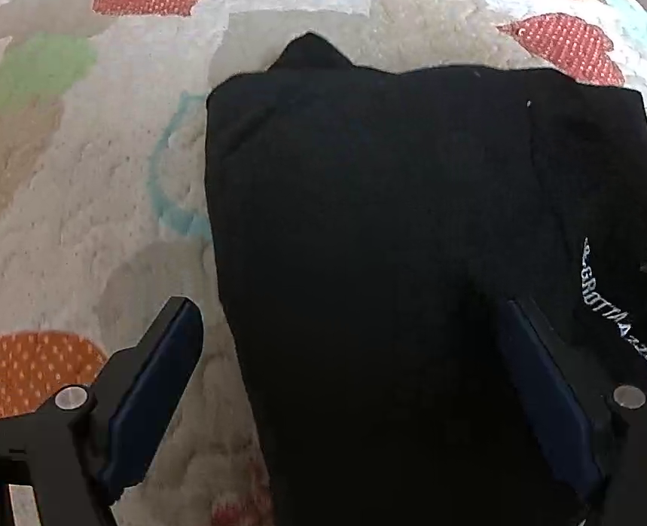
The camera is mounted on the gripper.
[request] Which is the closer of the two, the pants near (411, 249) or the spot at (566, 361)?
[reply] spot at (566, 361)
[request] For the spot at (115, 156) and the spot at (304, 417), which is farther from the camera?
[reply] spot at (115, 156)
[request] Depth to the spot at (291, 240), please. Use centimeters. Number only.
[reply] 13.3
[request] Is the spot at (557, 23) set back farther from the camera than the spot at (136, 451)?
[reply] Yes.
[request] need distance the pants near (411, 249) to the spot at (304, 417)
Use centimeters. Number only.
[reply] 5.4
[request] Less than 5 centimetres between the lens and the spot at (629, 365)?
[reply] No.
